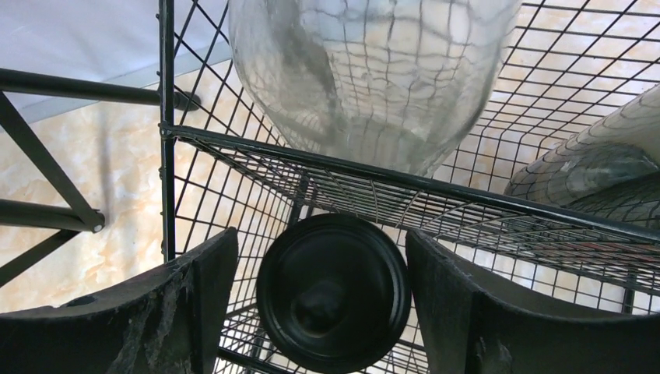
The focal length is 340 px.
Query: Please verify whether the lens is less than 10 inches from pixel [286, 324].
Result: yes
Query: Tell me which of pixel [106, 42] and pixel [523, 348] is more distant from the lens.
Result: pixel [106, 42]
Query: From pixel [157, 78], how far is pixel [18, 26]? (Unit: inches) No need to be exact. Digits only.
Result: 4
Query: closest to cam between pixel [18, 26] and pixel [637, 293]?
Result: pixel [637, 293]
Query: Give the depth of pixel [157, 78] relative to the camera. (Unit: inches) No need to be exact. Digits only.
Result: 14
